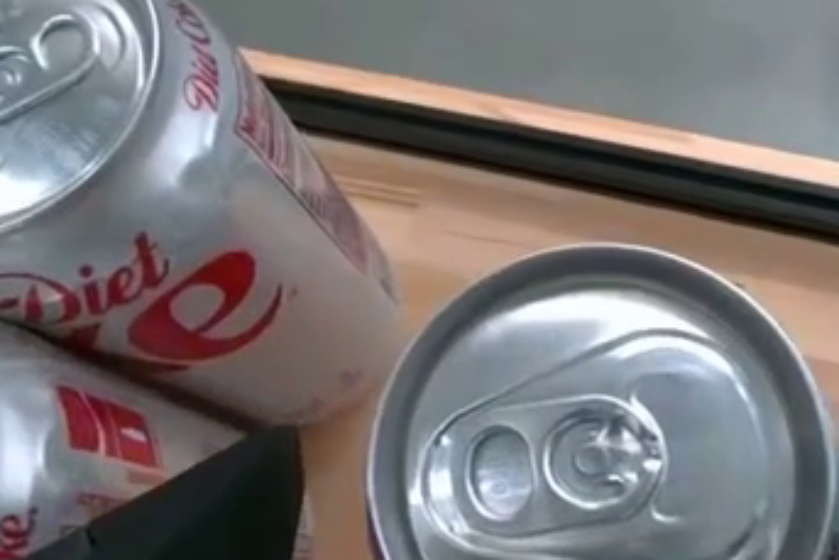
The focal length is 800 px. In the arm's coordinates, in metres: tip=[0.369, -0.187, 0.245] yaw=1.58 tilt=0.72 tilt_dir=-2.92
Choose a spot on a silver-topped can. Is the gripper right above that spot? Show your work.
Silver-topped can: pixel (600, 482)
Going straight down, the gripper lands at: (592, 460)
Gap right in the image: about 0.002 m
Gap up in the image: about -0.005 m
Image right, in the arm's axes = (cos(yaw), sin(yaw)) = (cos(1.58), sin(1.58)) = (-0.009, 1.000)
Image up, in the arm's axes = (-sin(yaw), cos(yaw)) = (-1.000, -0.009)
Move = gap right * image right + gap up * image up = 0.002 * (-0.009, 1.000) + (-0.005) * (-1.000, -0.009) = (0.005, 0.002) m
New position = tip + move = (0.369, -0.187) + (0.005, 0.002) = (0.374, -0.185) m
Distance to move = sqrt(0.005^2 + 0.002^2) = 0.005 m
Lined up (within 0.02 m)? 0.005 < 0.02, so yes
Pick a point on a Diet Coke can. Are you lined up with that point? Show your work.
Diet Coke can: pixel (123, 187)
Going straight down, the gripper lands at: (592, 460)
Gap right in the image: about -0.067 m
Gap up in the image: about 0.040 m
Image right, in the arm's axes = (cos(yaw), sin(yaw)) = (cos(1.58), sin(1.58)) = (-0.009, 1.000)
Image up, in the arm's axes = (-sin(yaw), cos(yaw)) = (-1.000, -0.009)
Move = gap right * image right + gap up * image up = -0.067 * (-0.009, 1.000) + 0.040 * (-1.000, -0.009) = (-0.039, -0.067) m
New position = tip + move = (0.369, -0.187) + (-0.039, -0.067) = (0.330, -0.254) m
Distance to move = sqrt((-0.039)^2 + (-0.067)^2) = 0.078 m
Lined up (within 0.02 m)? 0.078 >= 0.02, so no
